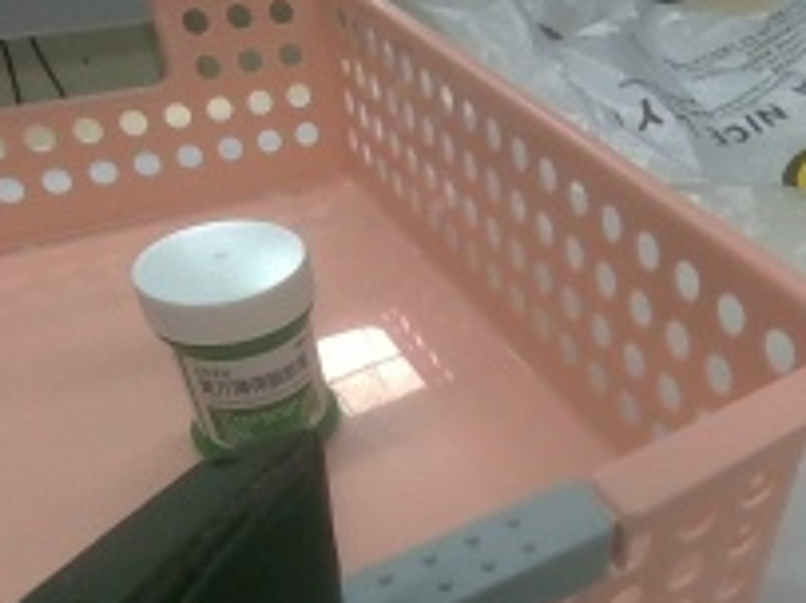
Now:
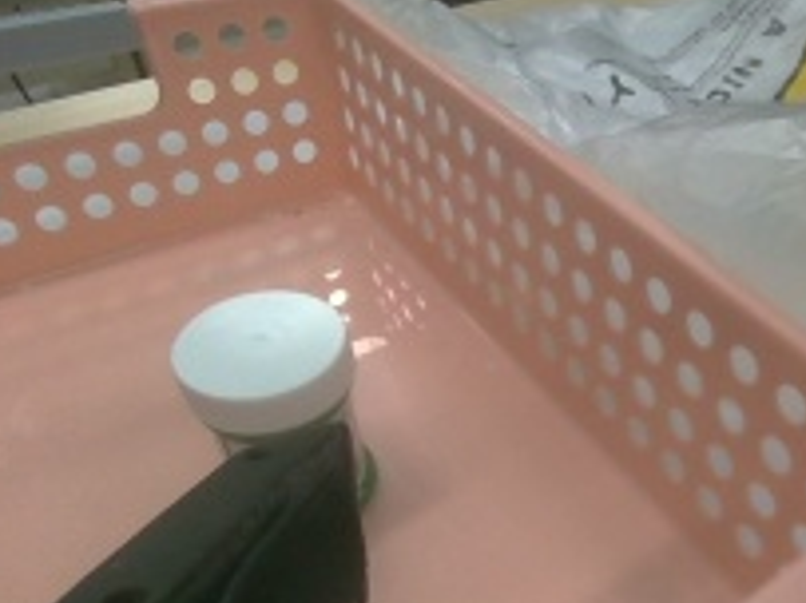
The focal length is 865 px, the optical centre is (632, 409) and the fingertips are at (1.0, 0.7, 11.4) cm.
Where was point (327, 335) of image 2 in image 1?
[288, 255]
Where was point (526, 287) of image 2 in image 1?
[498, 242]
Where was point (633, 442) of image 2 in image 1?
[592, 388]
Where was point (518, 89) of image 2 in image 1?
[552, 86]
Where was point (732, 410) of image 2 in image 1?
[678, 333]
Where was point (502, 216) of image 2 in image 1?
[477, 171]
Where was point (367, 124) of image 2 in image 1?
[363, 104]
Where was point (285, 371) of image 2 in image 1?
[241, 282]
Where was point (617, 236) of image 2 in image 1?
[574, 167]
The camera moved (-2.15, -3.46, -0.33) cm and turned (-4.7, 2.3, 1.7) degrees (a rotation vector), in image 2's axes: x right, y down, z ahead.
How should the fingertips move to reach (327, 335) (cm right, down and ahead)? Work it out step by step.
In image 1: (288, 255)
Lens distortion: small
Without the rotation = (288, 255) rotated by (4.7, -2.3, -1.7) degrees = (235, 188)
Parallax in y = 188 − 335 = -147 px
Pixels from centre = 188 − 409 = -221 px
Depth = (focal length × move down − pixels from centre × move ahead) ÷ parallax = (865 × (-3.46) − (-221) × (-0.33)) ÷ (-147) = (-2992.9 − 72.93) ÷ (-147) = -3065.83 ÷ (-147) = 20.9 cm
Right of the camera = (x − centre x) × depth ÷ focal length = (327 − 632) × 20.9 ÷ 865 = -7.4 cm
Down from the camera = (y − centre y) × depth ÷ focal length = (335 − 409) × 20.9 ÷ 865 = -1.8 cm
From the fingertips = (right, down, depth) − fingertips = (-7.4, -1.8, 20.9) − (1.0, 0.7, 11.4) = (-8.4, -2.5, 9.5) cm
Between the fingers? no
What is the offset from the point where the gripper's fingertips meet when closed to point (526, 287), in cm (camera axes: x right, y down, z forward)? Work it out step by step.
In image 1: (498, 242)
Lens distortion: small
Without the rotation = (498, 242) rotated by (4.7, -2.3, -1.7) degrees = (453, 170)
Parallax in y = 170 − 287 = -117 px
Pixels from centre = 170 − 409 = -239 px
Depth = (focal length × move down − pixels from centre × move ahead) ÷ parallax = (865 × (-3.46) − (-239) × (-0.33)) ÷ (-117) = (-2992.9 − 78.87) ÷ (-117) = -3071.77 ÷ (-117) = 26.3 cm
Right of the camera = (x − centre x) × depth ÷ focal length = (526 − 632) × 26.3 ÷ 865 = -3.2 cm
Down from the camera = (y − centre y) × depth ÷ focal length = (287 − 409) × 26.3 ÷ 865 = -3.7 cm
From the fingertips = (right, down, depth) − fingertips = (-3.2, -3.7, 26.3) − (1.0, 0.7, 11.4) = (-4.2, -4.4, 14.9) cm
Between the fingers? no
